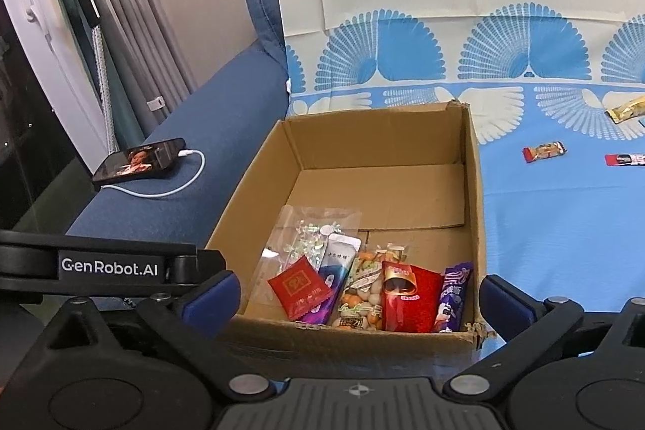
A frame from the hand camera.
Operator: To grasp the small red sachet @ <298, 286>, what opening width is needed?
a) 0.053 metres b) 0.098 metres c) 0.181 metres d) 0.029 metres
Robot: a
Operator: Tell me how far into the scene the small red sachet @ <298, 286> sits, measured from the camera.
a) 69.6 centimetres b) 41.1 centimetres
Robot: b
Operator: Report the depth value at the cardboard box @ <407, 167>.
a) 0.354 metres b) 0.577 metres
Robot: b
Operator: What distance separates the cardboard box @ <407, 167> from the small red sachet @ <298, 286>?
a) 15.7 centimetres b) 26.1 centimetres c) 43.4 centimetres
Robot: b
